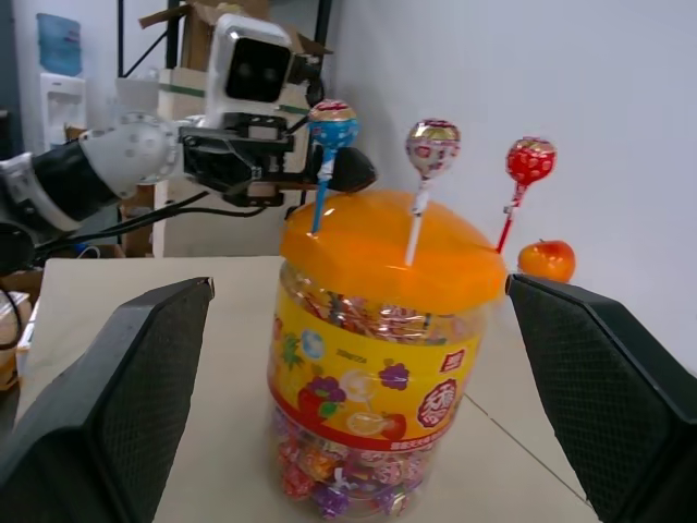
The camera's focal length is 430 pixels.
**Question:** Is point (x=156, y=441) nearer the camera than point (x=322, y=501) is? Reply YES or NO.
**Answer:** YES.

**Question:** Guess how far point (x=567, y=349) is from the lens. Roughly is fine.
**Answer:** 8 cm.

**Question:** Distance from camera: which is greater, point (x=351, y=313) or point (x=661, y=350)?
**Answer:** Point (x=351, y=313).

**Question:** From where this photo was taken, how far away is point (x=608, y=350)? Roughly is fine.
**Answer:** 7 cm.

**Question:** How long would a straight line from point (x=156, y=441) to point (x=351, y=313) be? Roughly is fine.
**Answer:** 17 cm.

